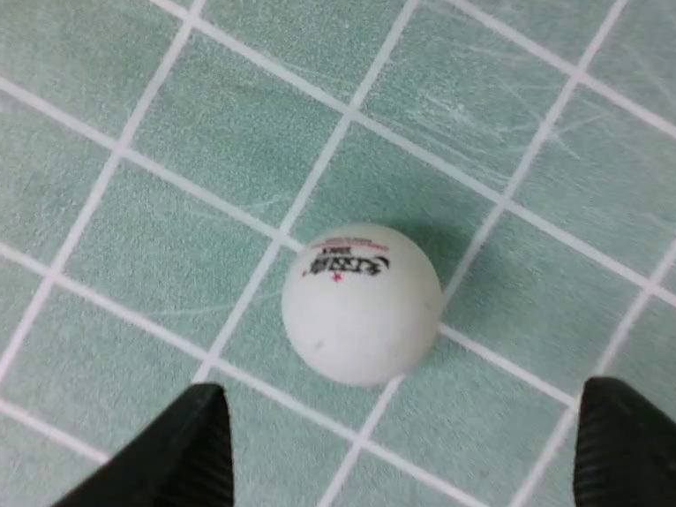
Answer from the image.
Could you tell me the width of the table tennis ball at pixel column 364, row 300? Approx. 3.9 centimetres.
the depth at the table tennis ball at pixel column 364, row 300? Approx. 18.2 centimetres.
